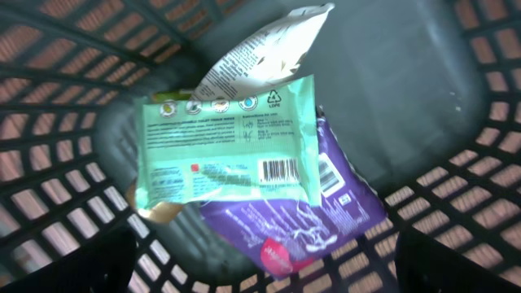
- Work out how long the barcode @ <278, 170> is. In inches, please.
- 1.0 in
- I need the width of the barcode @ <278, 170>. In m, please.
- 0.015 m
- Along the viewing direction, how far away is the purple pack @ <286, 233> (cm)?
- 22.0 cm
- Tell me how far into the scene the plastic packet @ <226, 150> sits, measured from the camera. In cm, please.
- 17.8 cm
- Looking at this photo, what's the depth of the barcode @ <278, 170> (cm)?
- 17.6 cm
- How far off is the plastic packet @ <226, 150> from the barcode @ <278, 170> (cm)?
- 3.7 cm
